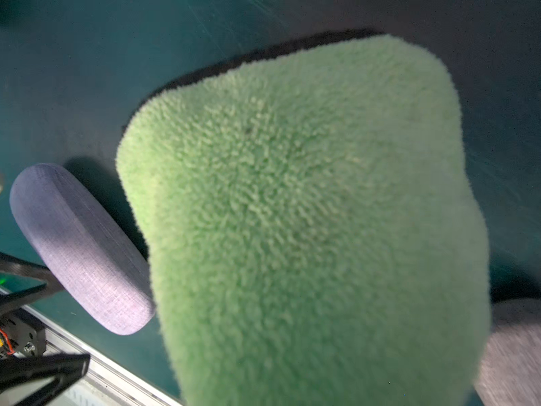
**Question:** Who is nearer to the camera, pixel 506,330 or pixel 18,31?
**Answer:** pixel 506,330

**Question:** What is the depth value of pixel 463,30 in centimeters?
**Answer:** 11.3

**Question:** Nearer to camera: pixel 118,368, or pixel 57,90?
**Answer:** pixel 57,90

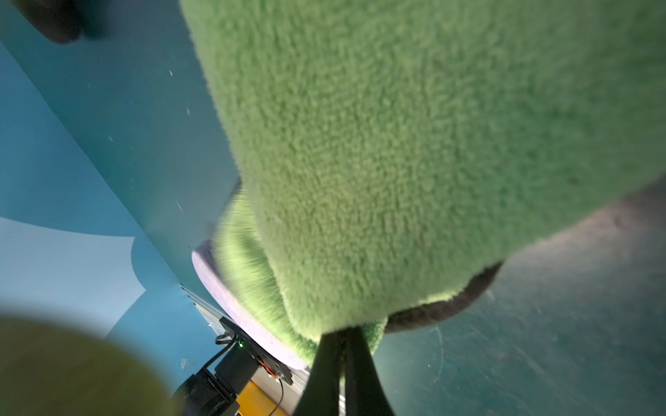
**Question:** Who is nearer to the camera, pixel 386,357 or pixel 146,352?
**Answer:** pixel 386,357

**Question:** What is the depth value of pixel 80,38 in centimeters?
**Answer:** 19.7

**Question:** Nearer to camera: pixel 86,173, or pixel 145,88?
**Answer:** pixel 145,88

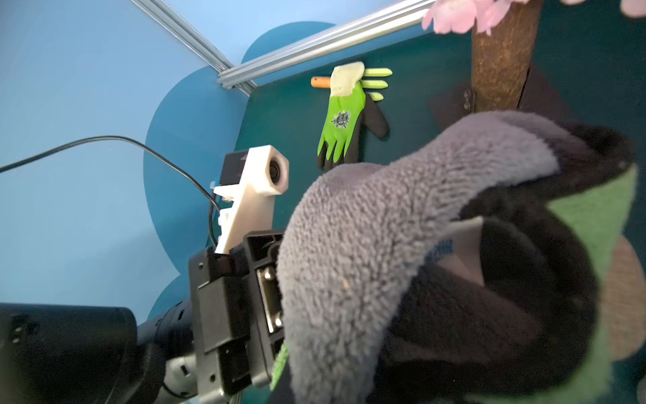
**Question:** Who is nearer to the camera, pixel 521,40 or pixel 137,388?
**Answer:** pixel 137,388

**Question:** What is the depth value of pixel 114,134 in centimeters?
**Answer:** 52.3

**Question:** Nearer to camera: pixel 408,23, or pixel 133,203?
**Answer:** pixel 408,23

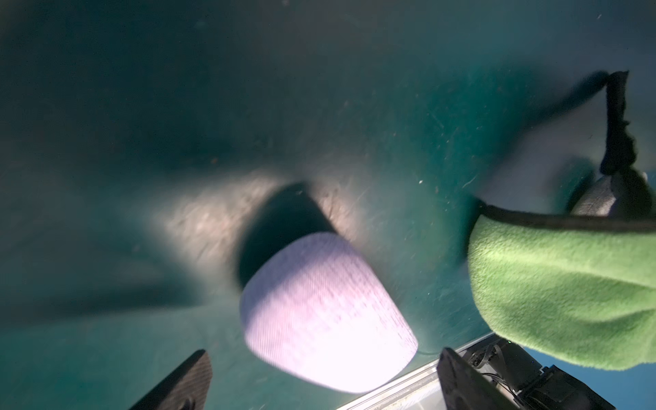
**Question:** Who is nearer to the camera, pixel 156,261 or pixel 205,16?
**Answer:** pixel 205,16

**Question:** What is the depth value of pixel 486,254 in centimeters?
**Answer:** 16.7

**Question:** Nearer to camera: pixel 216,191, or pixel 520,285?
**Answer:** pixel 216,191

